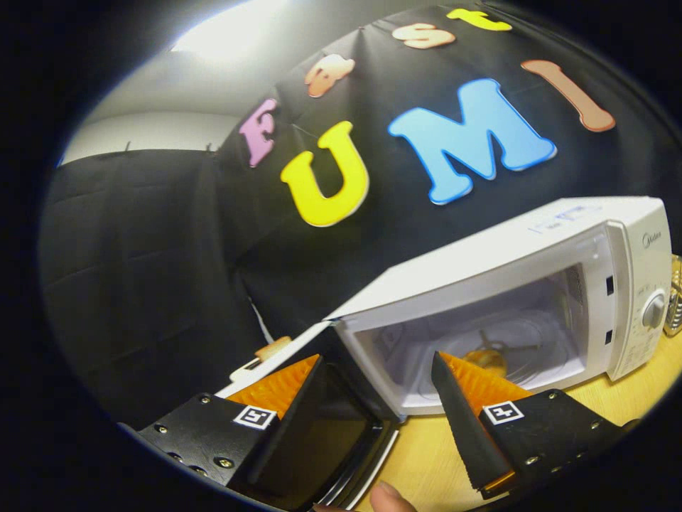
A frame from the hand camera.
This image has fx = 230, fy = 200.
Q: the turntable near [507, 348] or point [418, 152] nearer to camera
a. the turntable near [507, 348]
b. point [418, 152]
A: a.
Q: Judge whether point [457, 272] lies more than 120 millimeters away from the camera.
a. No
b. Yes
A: b.
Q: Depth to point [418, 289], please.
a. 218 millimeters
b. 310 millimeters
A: a.
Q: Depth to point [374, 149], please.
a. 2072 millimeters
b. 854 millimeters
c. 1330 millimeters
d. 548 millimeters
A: d.
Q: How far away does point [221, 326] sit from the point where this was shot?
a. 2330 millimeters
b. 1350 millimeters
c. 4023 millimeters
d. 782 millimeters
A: d.
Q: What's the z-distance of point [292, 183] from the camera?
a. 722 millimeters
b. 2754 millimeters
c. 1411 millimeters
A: a.
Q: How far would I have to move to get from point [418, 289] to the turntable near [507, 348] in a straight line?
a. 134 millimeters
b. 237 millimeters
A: b.
